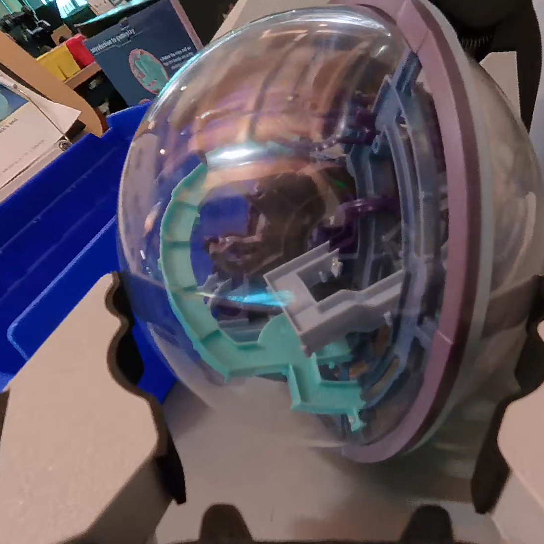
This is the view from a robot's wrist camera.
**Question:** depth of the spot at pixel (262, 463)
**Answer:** Around 7.7 inches

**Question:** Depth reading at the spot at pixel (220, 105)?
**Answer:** Around 4.9 inches

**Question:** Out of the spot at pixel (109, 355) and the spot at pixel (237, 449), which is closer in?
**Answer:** The spot at pixel (109, 355)

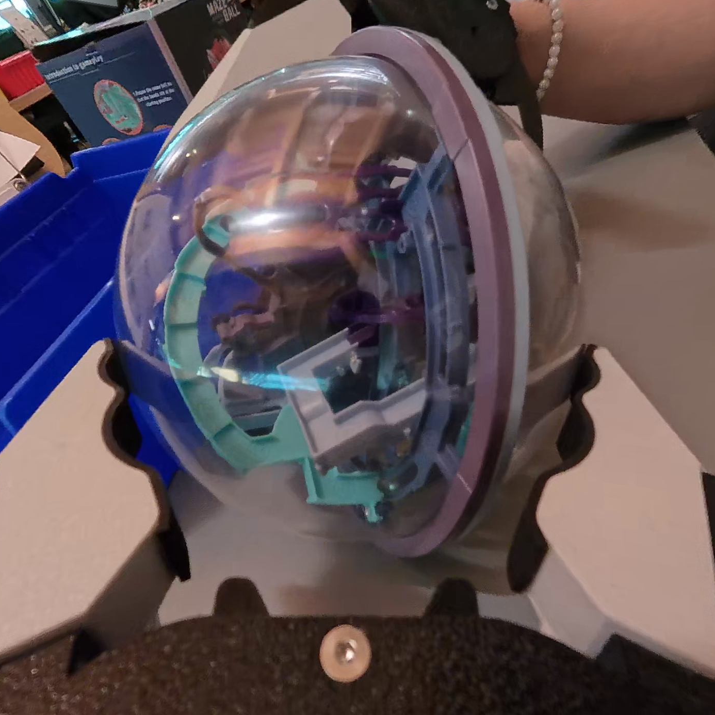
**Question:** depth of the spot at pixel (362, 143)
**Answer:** Around 4.2 inches

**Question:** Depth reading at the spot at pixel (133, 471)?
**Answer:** Around 3.0 inches

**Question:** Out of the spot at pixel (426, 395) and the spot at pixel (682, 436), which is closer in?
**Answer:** The spot at pixel (426, 395)

